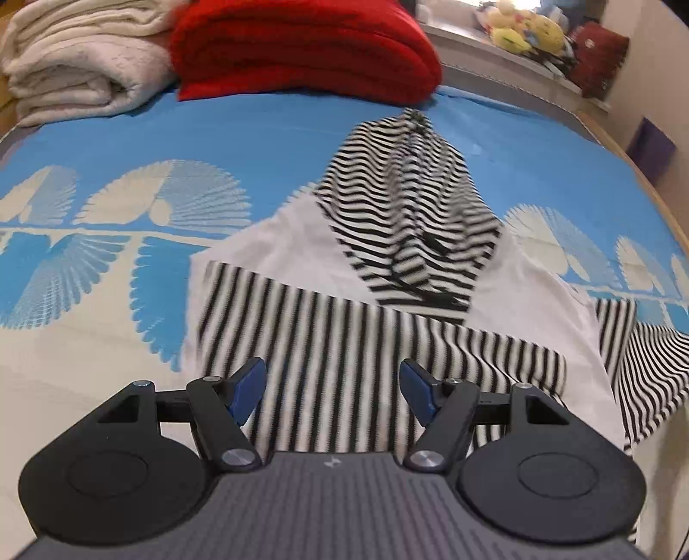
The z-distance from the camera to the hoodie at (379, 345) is 11 in.
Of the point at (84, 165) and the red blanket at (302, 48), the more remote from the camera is the red blanket at (302, 48).
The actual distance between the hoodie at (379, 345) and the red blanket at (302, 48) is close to 22 in.
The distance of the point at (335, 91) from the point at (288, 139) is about 9 in.
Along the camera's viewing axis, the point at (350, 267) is 13 in out.
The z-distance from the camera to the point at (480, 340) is 12 in.
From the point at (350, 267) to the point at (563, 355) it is 11 in.
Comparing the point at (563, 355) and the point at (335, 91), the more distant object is the point at (335, 91).
